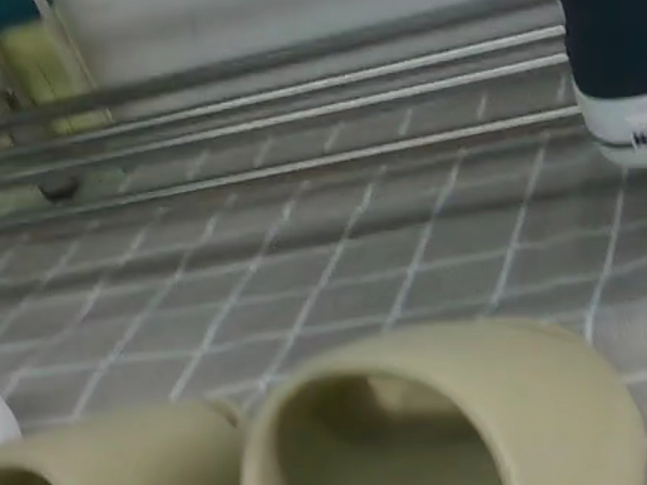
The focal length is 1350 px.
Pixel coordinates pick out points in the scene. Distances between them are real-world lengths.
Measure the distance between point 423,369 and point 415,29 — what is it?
46.5 cm

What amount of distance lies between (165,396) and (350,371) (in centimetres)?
22.4

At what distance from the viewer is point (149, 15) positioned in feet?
2.898

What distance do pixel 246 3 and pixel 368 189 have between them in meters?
0.195

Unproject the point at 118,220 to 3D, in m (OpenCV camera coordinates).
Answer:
(-0.123, -0.013, 0.822)

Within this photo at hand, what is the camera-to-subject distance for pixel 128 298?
71.7 centimetres

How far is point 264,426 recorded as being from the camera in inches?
15.95

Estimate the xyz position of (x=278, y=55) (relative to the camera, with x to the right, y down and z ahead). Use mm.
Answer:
(-28, -117, 856)

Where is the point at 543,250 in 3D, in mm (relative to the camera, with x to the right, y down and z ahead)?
(97, 4, 588)

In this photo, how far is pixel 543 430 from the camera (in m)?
0.385

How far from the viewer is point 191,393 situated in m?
0.593

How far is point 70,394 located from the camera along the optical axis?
2.095ft

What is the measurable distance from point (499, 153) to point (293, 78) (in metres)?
0.213

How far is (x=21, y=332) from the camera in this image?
2.405 ft

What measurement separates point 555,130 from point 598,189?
0.070 meters

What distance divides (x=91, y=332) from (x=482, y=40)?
28.3cm

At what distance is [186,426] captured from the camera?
46.9 cm

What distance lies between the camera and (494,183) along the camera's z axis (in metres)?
0.670
